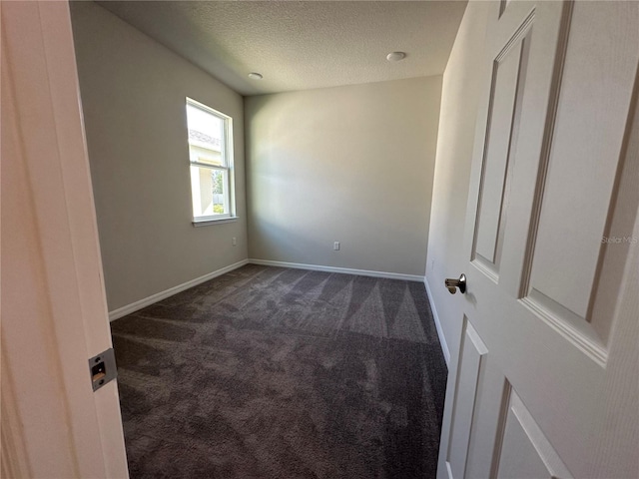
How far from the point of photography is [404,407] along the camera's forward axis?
146 centimetres

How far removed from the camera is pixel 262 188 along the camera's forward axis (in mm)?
4199

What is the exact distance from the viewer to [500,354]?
605mm

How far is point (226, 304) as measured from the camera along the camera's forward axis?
279 centimetres

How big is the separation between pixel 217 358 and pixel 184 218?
6.34 feet

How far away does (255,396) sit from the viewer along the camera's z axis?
153 cm

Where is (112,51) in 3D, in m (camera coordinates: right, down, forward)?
(-1.85, -1.68, 2.25)

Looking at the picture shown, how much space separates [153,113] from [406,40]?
8.81 feet

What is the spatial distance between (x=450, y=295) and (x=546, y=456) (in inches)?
64.4

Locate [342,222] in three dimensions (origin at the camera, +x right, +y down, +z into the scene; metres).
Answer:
(0.36, -0.27, 3.90)

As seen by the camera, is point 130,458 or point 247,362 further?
point 247,362

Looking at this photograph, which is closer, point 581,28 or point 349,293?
point 581,28

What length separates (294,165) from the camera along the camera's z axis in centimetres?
396

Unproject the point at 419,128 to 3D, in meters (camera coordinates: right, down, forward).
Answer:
(1.34, -1.48, 3.37)

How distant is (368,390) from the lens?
159 centimetres

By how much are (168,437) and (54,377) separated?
1.26 metres

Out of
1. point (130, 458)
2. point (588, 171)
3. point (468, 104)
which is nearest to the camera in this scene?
point (588, 171)

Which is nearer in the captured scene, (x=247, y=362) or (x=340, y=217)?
(x=247, y=362)

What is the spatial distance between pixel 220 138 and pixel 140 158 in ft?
4.77

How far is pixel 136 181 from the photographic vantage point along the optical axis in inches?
99.9

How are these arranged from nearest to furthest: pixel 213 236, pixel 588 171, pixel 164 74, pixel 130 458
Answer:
1. pixel 588 171
2. pixel 130 458
3. pixel 164 74
4. pixel 213 236

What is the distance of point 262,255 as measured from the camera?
4.41 metres

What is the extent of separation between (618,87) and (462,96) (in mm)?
2004
